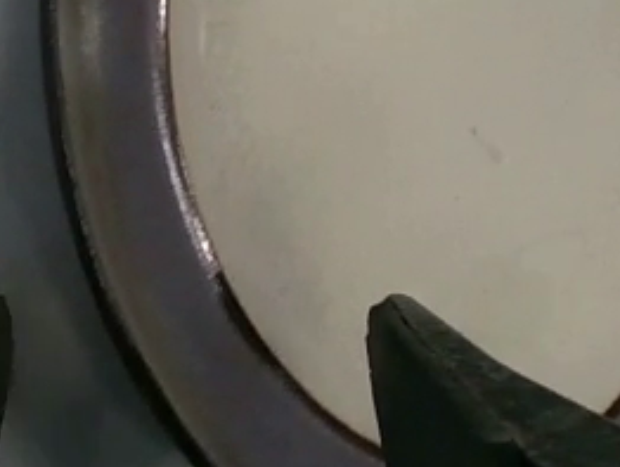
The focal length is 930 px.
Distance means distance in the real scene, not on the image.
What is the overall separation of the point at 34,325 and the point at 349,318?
0.069 metres

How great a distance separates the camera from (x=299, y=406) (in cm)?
16.5

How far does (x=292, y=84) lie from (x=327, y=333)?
5.1 centimetres

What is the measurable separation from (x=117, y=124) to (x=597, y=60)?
154 mm

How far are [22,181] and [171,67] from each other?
0.107 ft

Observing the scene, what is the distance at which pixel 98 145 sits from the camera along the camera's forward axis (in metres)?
0.137

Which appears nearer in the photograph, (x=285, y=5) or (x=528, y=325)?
(x=285, y=5)

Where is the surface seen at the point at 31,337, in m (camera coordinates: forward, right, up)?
(0.154, -0.047, -0.018)

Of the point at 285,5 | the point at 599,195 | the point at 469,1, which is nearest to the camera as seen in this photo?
the point at 285,5

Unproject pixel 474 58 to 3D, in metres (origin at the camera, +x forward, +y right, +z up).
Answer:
(0.225, 0.039, 0.042)

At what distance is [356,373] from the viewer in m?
0.193

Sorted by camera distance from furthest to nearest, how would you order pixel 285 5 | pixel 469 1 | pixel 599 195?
pixel 599 195, pixel 469 1, pixel 285 5

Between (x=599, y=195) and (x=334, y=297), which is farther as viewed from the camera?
(x=599, y=195)

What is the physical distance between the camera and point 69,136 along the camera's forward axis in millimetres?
131

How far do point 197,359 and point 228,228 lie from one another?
1.34 inches

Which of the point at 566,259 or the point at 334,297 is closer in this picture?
the point at 334,297

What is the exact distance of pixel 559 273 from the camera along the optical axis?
0.775 feet

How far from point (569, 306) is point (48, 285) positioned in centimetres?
13.5

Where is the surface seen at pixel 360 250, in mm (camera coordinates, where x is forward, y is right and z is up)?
(201, 10, -3)

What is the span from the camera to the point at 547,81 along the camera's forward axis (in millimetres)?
240

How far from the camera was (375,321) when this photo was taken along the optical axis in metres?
0.151

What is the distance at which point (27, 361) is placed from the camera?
0.154m

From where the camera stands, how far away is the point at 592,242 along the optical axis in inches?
9.58
